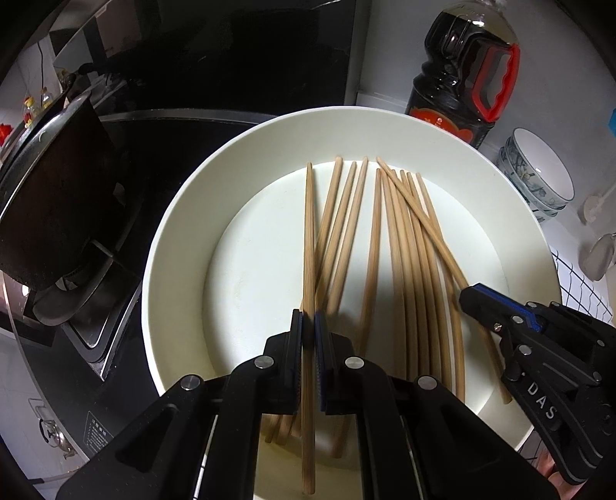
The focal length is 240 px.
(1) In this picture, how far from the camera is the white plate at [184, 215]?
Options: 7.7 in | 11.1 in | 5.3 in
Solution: 5.3 in
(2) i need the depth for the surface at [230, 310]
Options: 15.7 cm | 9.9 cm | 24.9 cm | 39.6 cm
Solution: 15.7 cm
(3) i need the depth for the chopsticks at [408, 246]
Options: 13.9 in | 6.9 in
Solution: 6.9 in
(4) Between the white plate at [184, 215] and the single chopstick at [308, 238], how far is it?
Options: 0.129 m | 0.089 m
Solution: 0.089 m
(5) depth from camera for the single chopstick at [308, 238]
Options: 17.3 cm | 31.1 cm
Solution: 17.3 cm
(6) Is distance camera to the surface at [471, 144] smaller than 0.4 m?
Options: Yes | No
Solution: Yes
